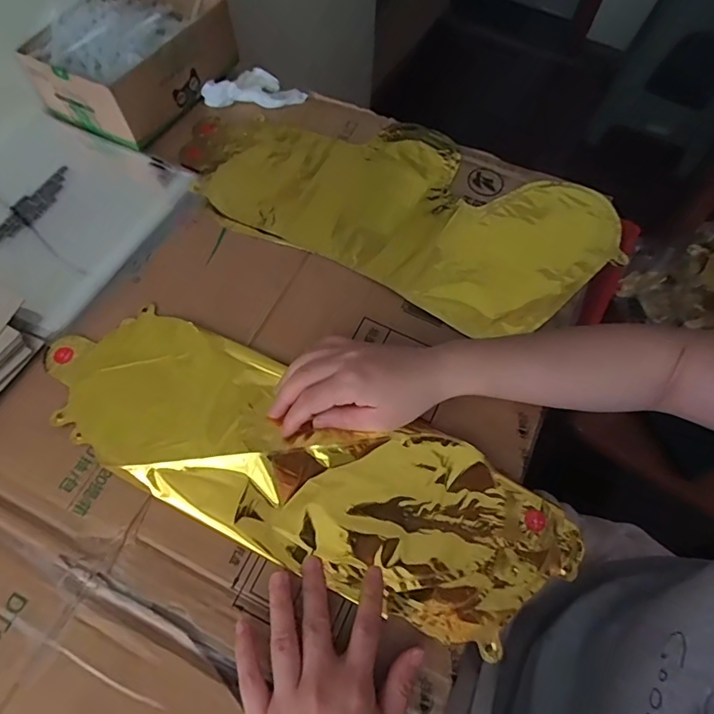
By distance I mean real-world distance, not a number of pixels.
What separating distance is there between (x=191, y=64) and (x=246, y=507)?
46.2cm

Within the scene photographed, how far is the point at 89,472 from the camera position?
14.40 inches

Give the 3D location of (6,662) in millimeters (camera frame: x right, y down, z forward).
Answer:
(-227, 198, 315)

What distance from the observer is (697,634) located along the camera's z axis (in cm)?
27.1

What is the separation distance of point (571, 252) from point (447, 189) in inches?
5.54

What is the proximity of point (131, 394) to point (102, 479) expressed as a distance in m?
0.07

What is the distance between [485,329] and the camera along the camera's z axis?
0.44 metres

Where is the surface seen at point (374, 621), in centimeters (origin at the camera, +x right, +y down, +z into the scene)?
(1.2, 17.6, 32.2)

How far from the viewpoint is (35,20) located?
514 mm

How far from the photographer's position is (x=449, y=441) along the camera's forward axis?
0.38m

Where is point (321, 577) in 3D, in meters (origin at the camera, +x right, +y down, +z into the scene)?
(-0.024, 0.153, 0.337)

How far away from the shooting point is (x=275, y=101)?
0.55 metres

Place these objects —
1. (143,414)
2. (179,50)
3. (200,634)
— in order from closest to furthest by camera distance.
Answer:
(200,634) → (143,414) → (179,50)

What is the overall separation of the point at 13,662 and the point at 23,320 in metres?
0.26

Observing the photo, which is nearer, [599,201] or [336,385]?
[336,385]

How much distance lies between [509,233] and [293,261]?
0.22m

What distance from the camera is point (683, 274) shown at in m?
0.88

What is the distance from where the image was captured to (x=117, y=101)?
46.7cm

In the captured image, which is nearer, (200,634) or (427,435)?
(200,634)

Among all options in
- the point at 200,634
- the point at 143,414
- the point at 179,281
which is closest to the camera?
the point at 200,634

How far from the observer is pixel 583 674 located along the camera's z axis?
36.8 centimetres

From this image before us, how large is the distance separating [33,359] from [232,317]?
0.17 m
